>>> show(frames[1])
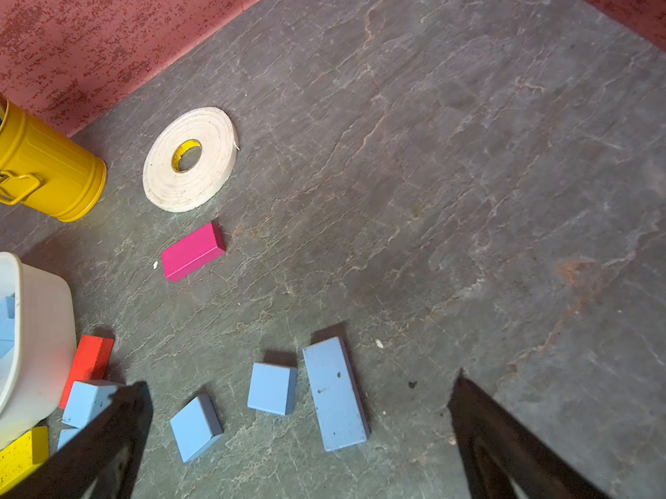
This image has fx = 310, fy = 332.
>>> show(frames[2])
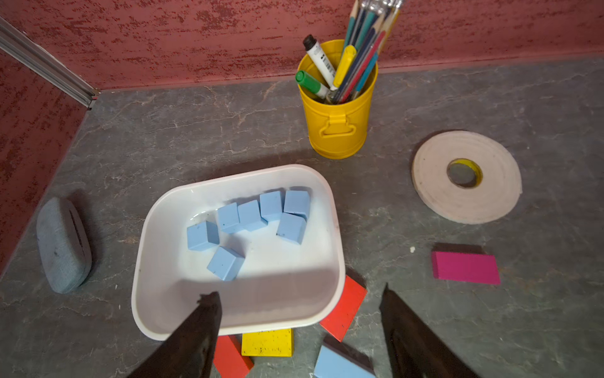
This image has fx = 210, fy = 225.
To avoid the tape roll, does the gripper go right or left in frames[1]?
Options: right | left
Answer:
right
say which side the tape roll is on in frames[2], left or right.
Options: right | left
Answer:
right
